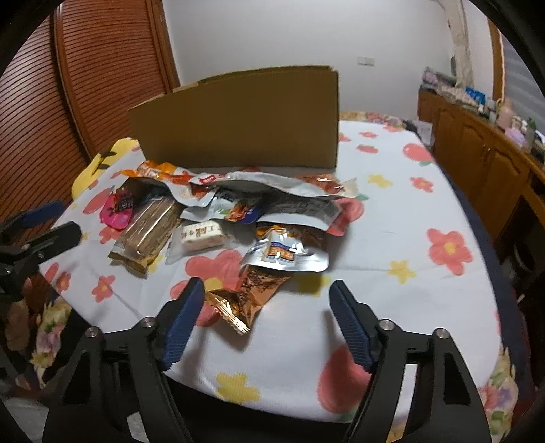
**Need to know the nearer one: point (203,188) or point (396,290).
(A) point (203,188) (B) point (396,290)**
B

**Distance from point (296,134) to point (396,290)?
(A) 11.2 inches (B) 7.5 inches (C) 5.1 inches**
B

**What's the length of the vector from point (208,332) to point (244,73)?
(A) 72.4 inches (B) 36.4 inches (C) 18.3 inches (D) 144.1 inches**
C

